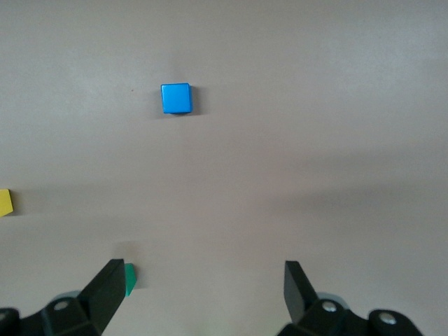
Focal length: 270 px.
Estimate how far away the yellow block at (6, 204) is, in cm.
56.2
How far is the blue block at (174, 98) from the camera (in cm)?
47.5
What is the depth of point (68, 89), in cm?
51.7
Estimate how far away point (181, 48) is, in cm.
50.1
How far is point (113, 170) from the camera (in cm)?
55.1
